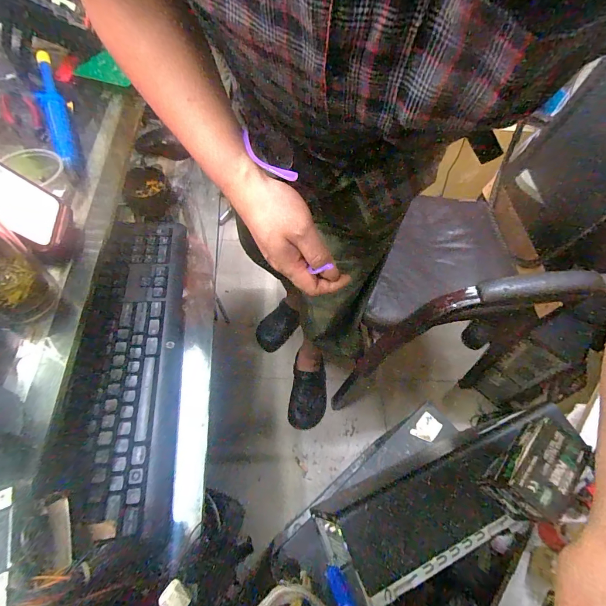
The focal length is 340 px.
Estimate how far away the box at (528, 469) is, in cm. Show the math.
Opposite edges: (576, 433), (509, 513)
True size ≈ 10.4 cm
Apparent size = sqrt((576 - 509)^2 + (513 - 433)^2) = 104 px
Depth = focal length * true size / apparent size = 340 * 10.4 / 104 = 34.0 cm
